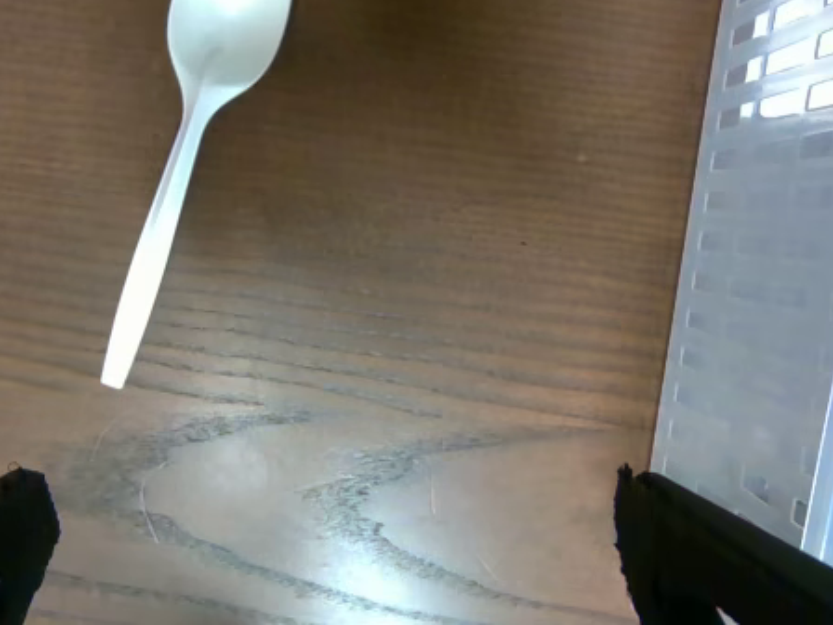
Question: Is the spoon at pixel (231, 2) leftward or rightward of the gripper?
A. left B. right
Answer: A. left

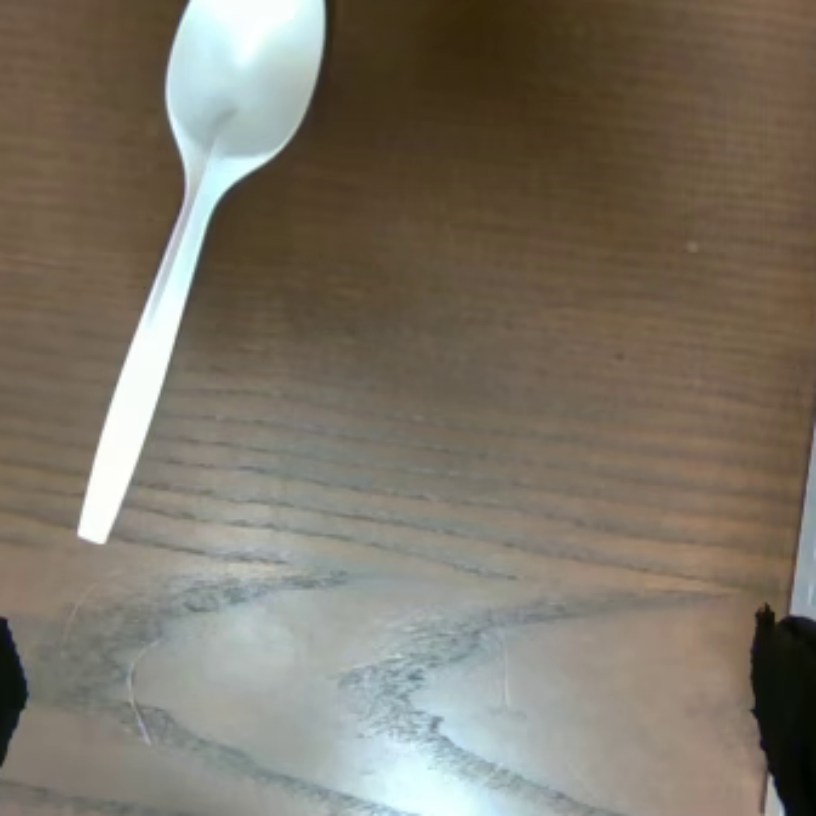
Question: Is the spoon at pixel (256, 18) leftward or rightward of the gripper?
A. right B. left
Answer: B. left

